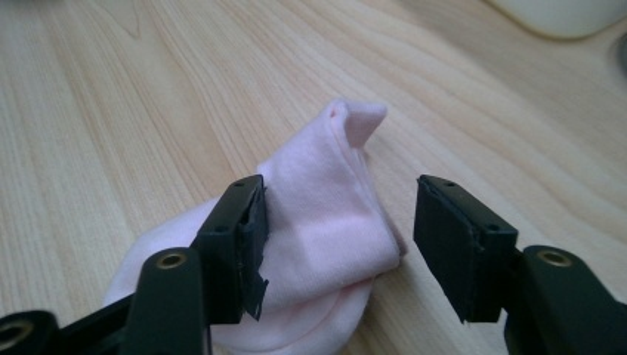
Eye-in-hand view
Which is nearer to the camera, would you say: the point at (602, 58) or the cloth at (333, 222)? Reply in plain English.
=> That would be the cloth at (333, 222).
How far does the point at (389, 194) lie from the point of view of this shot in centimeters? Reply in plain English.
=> 13.0 centimeters.
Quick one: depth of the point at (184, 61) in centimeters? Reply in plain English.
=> It's about 17.1 centimeters away.
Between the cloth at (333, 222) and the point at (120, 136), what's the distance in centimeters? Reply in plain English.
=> Somewhere around 11.7 centimeters.
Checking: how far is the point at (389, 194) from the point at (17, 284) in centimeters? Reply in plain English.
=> Approximately 14.5 centimeters.
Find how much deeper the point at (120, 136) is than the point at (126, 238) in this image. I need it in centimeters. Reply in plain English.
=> My estimate is 2.3 centimeters.
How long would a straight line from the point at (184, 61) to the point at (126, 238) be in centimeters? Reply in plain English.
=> I get 9.7 centimeters.
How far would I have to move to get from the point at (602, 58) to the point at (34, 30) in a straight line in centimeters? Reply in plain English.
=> It's about 31.0 centimeters.
